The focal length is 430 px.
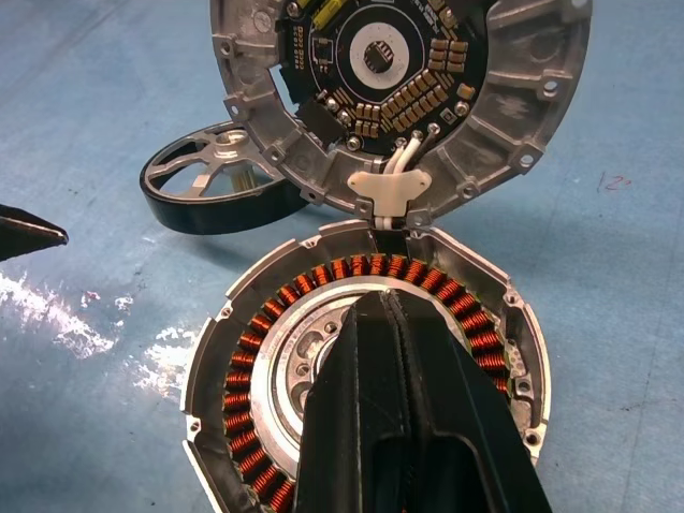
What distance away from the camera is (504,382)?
0.346 feet

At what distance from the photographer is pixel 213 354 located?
0.128 meters

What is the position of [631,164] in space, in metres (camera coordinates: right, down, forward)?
(0.112, -0.036, 0.165)

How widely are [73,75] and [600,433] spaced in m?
0.445

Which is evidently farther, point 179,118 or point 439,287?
point 179,118

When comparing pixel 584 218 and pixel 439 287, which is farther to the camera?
pixel 584 218

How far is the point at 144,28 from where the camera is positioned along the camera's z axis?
1.238 feet

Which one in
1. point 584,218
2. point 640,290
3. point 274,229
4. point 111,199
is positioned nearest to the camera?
point 640,290

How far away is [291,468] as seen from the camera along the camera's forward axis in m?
0.107

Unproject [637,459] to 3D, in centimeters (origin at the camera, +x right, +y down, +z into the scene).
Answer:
(7.7, 5.3, 11.2)

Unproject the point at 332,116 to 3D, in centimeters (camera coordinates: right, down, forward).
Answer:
(-0.3, -4.1, 12.4)

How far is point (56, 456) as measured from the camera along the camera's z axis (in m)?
0.158

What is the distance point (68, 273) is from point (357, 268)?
0.168m

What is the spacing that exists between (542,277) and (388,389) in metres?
0.104

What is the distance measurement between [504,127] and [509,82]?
1.1 centimetres

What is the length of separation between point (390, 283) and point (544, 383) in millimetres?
49

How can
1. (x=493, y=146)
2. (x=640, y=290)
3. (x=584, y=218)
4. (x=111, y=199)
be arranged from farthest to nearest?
(x=111, y=199), (x=584, y=218), (x=640, y=290), (x=493, y=146)

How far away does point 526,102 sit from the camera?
0.102 m

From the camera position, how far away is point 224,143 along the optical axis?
0.623 ft

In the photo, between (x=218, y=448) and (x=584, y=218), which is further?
(x=584, y=218)

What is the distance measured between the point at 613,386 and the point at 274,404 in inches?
3.83

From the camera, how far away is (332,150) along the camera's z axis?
0.427 feet

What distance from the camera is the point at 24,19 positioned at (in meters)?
0.501
